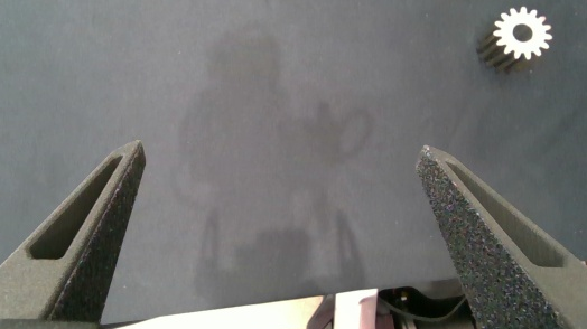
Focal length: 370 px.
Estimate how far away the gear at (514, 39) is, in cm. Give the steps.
Actual size ≈ 3.8 cm
Endpoints: (496, 21), (532, 57)
Apparent size = √((532 - 496)² + (57 - 21)²) = 51 px
Depth = focal length · actual size / apparent size = 370 · 3.8 / 51 = 27.6 cm
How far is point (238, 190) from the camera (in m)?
0.30
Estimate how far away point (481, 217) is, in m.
0.09
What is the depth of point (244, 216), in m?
0.29
